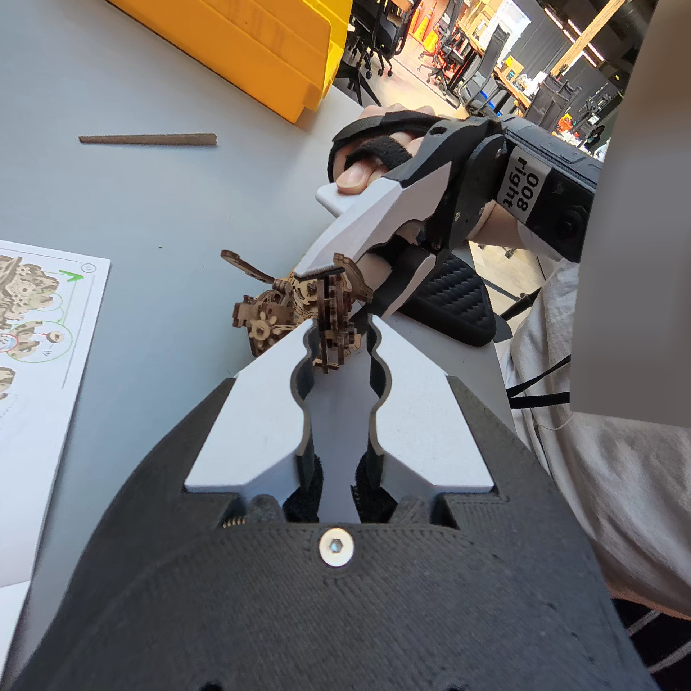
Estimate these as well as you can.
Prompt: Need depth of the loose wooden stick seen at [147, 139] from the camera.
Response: 22.8 cm

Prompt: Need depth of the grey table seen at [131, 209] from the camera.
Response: 19.6 cm

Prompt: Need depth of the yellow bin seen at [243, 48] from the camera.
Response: 30.8 cm

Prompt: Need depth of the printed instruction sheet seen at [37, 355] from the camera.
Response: 13.4 cm

